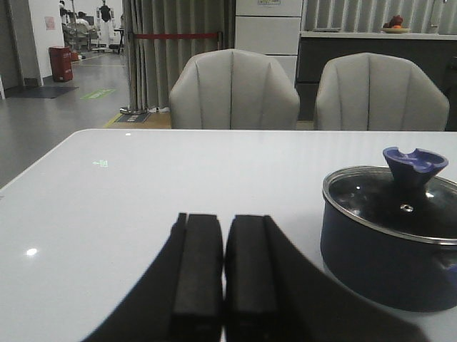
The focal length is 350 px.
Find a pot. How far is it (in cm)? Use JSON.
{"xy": [389, 236], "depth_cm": 31.7}
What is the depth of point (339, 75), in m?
1.313
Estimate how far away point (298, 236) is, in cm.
46.1
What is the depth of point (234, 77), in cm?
136.6
